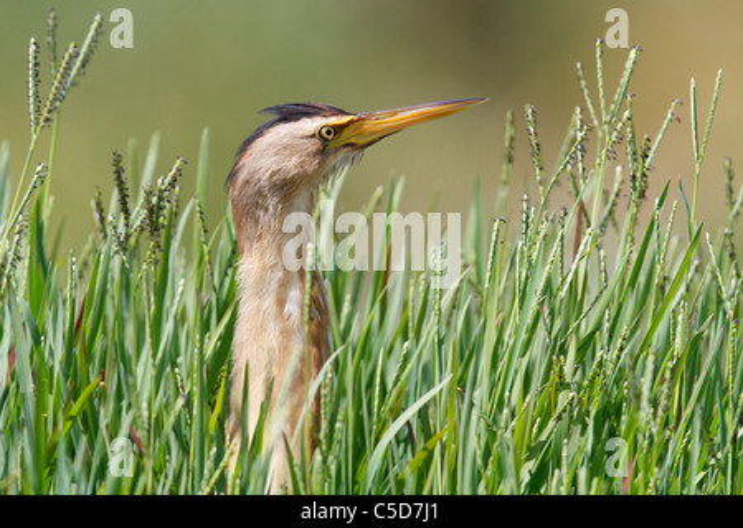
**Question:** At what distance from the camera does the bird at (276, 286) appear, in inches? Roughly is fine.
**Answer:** About 21 in from the camera.

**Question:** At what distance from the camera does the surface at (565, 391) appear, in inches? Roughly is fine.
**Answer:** About 20 in from the camera.

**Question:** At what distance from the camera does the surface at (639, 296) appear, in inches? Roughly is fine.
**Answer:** About 21 in from the camera.

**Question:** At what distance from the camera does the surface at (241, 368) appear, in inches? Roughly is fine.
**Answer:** About 21 in from the camera.

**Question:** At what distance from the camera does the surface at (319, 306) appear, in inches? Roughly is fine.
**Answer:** About 22 in from the camera.

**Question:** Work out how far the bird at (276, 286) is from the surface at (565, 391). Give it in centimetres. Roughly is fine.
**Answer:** Around 11 cm, point to point.

